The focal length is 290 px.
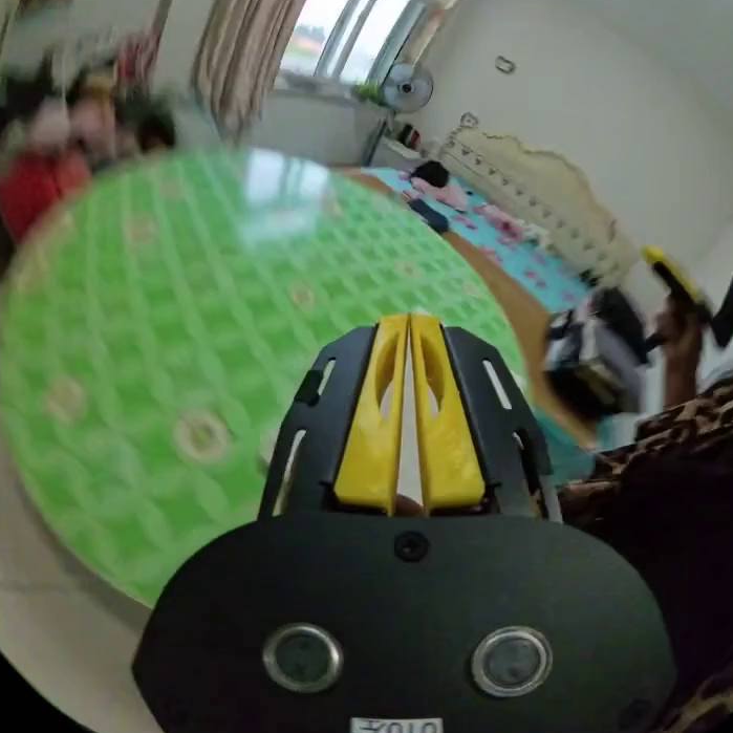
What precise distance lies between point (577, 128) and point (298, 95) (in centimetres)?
239.7

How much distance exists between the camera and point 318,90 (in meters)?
1.61

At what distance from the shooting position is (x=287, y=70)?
1424 mm

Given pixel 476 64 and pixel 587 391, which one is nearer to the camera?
pixel 587 391

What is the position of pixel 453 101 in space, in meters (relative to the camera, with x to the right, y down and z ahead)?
(0.807, -2.588, 2.041)

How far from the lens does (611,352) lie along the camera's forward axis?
0.91 meters

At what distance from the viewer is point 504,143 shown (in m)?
1.96

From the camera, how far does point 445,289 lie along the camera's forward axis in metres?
0.63

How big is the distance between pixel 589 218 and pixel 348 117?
2339mm

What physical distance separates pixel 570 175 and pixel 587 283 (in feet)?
3.26

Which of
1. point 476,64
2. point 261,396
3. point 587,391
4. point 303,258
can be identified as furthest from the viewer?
point 476,64

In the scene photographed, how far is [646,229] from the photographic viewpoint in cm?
162.9

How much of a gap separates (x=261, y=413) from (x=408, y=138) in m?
3.32

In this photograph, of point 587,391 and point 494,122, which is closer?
point 587,391

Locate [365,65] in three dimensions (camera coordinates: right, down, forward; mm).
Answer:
(-102, -2770, 1816)

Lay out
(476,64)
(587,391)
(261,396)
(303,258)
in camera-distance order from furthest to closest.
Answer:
(476,64) → (587,391) → (303,258) → (261,396)

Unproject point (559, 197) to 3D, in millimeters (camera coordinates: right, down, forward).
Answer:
(1667, -1424, 1912)

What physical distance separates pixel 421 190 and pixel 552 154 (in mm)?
1348

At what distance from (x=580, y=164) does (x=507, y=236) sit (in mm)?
1109

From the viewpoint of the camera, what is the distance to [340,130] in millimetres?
2060

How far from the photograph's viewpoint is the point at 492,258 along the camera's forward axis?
1538mm

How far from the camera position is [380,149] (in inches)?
93.09

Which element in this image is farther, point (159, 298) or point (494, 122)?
point (494, 122)
